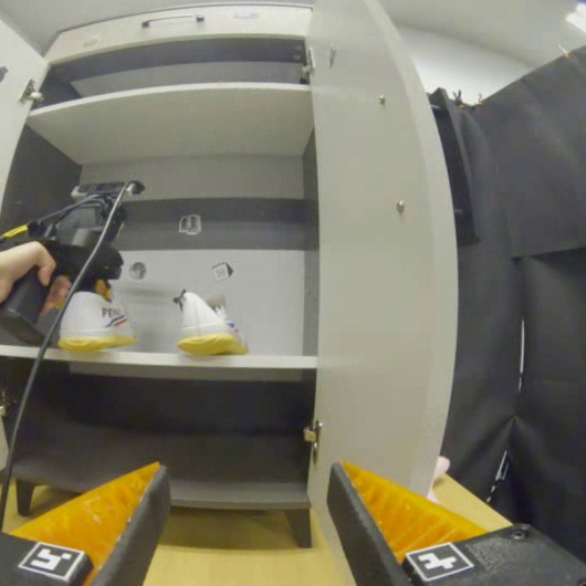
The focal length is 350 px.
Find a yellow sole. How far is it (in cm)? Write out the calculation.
Location: (205, 344)
Edge pixels: (178, 345), (241, 343)
Span in pixels = sqrt((241 - 178)**2 + (345 - 343)**2) = 63 px
True span ~ 7.5 cm
Distance = focal length * true span / span in pixels = 350 * 7.5 / 63 = 41.7 cm
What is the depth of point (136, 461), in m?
0.517
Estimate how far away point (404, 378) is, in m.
0.190
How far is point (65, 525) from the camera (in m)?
0.088
